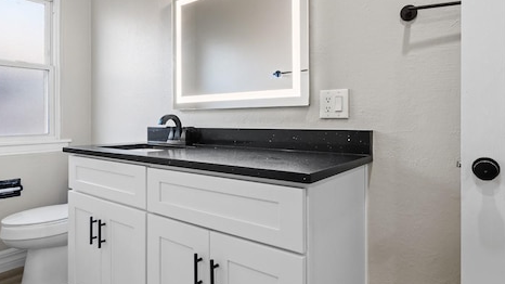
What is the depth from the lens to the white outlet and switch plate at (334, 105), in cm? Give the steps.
Edge pixels: (334, 89), (334, 119)
Actual size across the view ≈ 12.8 cm
Size in pixels = 119 - 89 = 30 px
Focal length ≈ 340 px
Distance = focal length * actual size / size in pixels = 340 * 12.8 / 30 = 145.1 cm
